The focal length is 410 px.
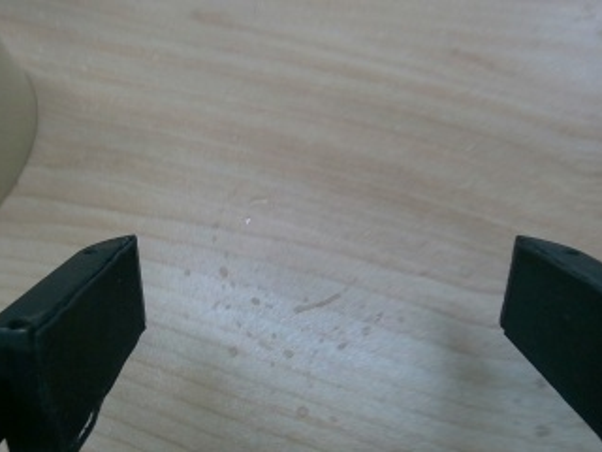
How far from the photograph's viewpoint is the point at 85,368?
0.067 meters

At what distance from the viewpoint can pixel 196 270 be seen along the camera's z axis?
0.131 m

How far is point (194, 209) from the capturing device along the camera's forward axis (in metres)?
0.141

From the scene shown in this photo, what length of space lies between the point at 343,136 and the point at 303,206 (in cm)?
3.3

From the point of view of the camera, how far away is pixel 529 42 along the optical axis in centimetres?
16.9

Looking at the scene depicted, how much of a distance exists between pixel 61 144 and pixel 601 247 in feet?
0.635

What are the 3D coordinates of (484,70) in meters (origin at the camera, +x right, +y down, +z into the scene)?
(0.072, -0.061, 0.163)

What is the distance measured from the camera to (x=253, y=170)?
14.7 cm

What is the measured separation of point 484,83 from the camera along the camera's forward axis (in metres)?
0.160

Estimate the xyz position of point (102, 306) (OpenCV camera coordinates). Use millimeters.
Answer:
(-36, 15, 73)

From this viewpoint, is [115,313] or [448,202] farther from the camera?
[448,202]

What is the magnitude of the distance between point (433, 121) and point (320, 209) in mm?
56

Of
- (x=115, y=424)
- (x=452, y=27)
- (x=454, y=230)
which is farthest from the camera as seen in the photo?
(x=452, y=27)

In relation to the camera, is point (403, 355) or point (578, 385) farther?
point (403, 355)

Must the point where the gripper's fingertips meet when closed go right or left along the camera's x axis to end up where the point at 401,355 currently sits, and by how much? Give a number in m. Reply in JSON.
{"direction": "right", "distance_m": 0.024}

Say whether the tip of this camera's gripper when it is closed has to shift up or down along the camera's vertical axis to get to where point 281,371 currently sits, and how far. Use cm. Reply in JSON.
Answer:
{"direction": "down", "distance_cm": 3.5}

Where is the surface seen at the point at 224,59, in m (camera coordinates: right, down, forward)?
(-0.033, -0.071, 0.174)

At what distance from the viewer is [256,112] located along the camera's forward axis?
0.523ft

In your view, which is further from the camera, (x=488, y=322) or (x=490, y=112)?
(x=490, y=112)

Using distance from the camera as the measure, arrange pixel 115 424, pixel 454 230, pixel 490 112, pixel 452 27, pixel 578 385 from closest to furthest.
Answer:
1. pixel 578 385
2. pixel 115 424
3. pixel 454 230
4. pixel 490 112
5. pixel 452 27

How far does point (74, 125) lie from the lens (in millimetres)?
161

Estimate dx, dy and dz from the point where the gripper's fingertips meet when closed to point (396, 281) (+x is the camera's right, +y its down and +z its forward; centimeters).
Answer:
(2.4, 1.0, 1.4)

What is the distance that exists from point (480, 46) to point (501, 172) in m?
0.062

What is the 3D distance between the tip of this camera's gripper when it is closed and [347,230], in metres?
0.025

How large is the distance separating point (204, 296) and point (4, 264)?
0.235 ft

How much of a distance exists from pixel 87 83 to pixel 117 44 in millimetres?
25

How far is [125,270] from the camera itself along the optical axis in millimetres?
82
